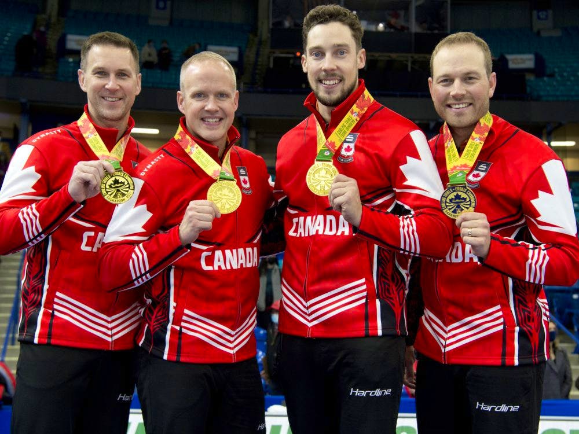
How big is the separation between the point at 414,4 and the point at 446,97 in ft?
50.7

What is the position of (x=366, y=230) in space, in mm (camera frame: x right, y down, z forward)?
(289, 49, 2121)

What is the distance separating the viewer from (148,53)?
15.0 metres

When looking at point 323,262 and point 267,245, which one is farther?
point 267,245

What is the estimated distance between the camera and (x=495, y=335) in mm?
2277

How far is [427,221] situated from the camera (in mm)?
2164

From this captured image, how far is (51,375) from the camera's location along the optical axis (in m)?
2.44

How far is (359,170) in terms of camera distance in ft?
7.69

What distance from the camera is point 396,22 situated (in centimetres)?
1608

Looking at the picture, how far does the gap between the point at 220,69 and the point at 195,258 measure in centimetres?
85

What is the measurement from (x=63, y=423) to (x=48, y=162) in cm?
115

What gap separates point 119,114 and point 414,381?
191 centimetres

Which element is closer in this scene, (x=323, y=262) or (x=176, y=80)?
(x=323, y=262)

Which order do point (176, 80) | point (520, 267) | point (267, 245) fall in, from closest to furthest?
point (520, 267) → point (267, 245) → point (176, 80)

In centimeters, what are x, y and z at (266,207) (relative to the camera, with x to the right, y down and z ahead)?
(-11, -5, 268)

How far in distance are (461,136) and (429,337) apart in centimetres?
89

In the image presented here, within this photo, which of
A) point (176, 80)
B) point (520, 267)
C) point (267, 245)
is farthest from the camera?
point (176, 80)

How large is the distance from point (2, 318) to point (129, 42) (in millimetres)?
7709

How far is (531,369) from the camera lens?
228 centimetres

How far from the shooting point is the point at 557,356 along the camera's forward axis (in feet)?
20.3

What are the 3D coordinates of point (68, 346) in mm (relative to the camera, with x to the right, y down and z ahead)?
(-965, 568, 2477)

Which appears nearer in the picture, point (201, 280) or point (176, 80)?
point (201, 280)

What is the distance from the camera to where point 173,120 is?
587 inches
